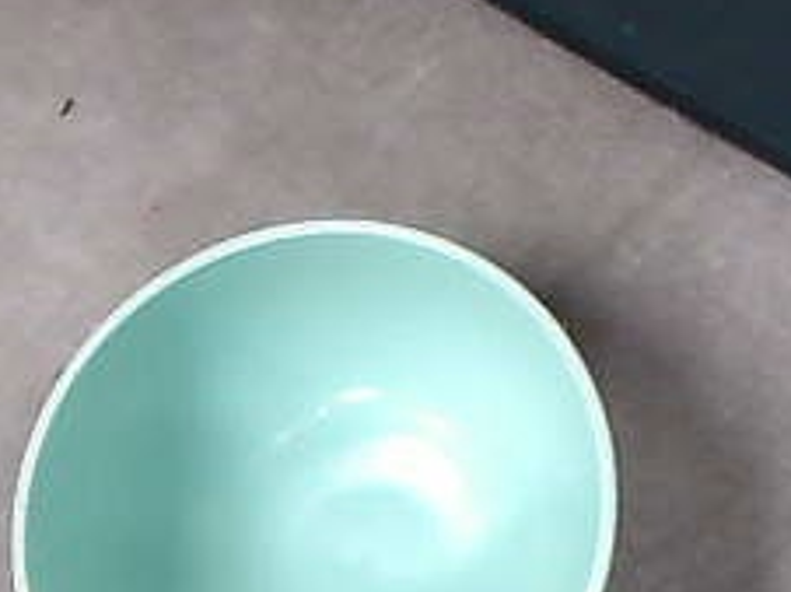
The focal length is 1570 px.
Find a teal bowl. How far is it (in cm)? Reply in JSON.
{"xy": [320, 499], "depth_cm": 36.0}
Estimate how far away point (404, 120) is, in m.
0.390
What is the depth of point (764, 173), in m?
0.352
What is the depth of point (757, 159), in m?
0.354
